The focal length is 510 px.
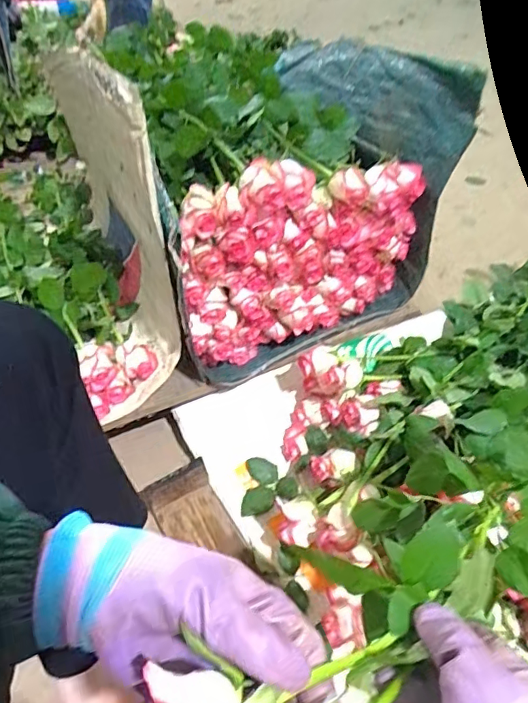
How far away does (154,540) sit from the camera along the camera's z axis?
27.7cm

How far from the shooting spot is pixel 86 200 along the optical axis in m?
1.021

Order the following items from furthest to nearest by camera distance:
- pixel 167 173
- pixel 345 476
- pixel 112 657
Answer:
pixel 167 173 → pixel 345 476 → pixel 112 657

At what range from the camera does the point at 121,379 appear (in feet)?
2.269

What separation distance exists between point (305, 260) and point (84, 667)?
0.497 metres

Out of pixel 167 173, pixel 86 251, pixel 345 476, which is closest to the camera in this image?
pixel 345 476

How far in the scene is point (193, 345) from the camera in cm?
65.8

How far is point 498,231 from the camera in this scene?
116.8 cm

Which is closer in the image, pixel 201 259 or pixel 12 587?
pixel 12 587

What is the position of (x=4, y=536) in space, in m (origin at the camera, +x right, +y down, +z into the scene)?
(-0.133, 0.095, 0.260)

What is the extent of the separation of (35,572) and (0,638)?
0.031 meters

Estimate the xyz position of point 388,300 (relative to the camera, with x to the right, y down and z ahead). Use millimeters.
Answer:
(205, -83, 835)

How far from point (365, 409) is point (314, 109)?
1.593ft

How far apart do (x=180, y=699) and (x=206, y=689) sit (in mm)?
12

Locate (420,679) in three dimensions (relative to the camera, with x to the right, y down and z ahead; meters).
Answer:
(0.084, 0.177, 0.274)

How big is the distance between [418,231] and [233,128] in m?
0.311

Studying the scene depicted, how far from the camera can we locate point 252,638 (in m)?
0.243

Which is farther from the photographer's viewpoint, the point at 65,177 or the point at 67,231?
the point at 65,177

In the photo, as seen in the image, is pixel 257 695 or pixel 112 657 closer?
pixel 257 695

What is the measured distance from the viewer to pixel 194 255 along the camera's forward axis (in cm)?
62.7

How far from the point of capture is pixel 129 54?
881 mm

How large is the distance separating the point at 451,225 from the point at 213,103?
702 millimetres

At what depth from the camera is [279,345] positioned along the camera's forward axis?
2.514 ft
